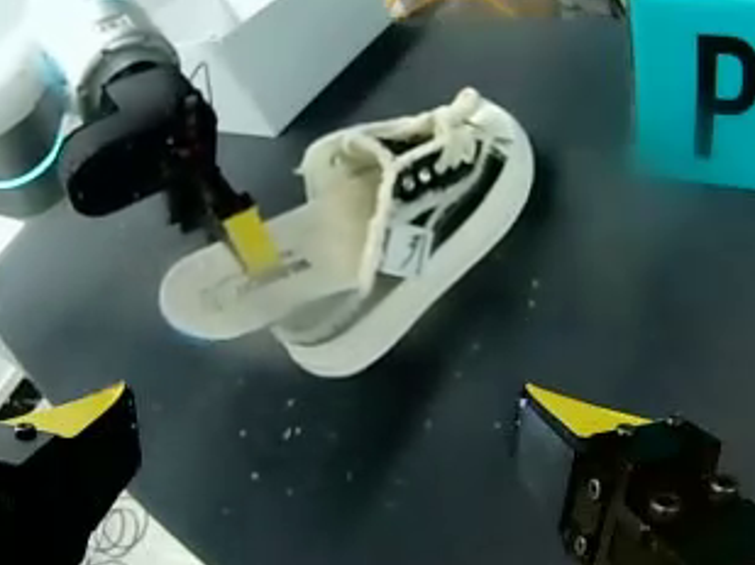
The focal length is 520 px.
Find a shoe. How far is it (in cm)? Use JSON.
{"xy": [411, 196], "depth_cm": 32.5}
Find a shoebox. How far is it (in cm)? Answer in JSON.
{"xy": [265, 33], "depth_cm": 57.3}
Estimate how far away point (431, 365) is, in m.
0.32
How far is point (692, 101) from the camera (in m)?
0.28
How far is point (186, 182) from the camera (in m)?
0.34
